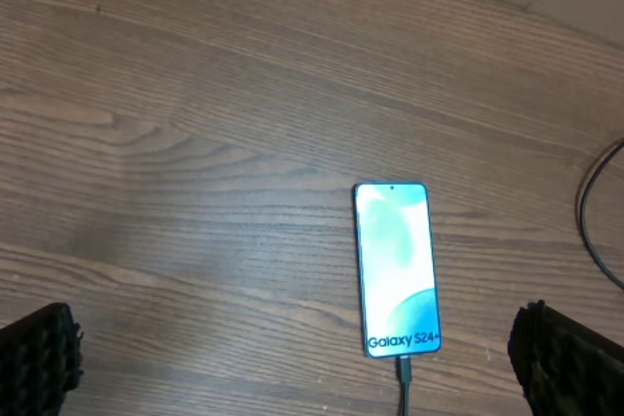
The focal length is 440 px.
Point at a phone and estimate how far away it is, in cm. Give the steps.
Position in the image: (390, 202)
Edges: (391, 182), (403, 355)
Size in the image = √((403 - 391)² + (355 - 182)²) = 173 px
True size ≈ 15.8 cm
Distance from the camera = focal length · true size / size in the image = 440 · 15.8 / 173 = 40.2 cm
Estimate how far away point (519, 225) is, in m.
0.455
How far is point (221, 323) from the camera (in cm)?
36.4
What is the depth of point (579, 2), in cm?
48.7
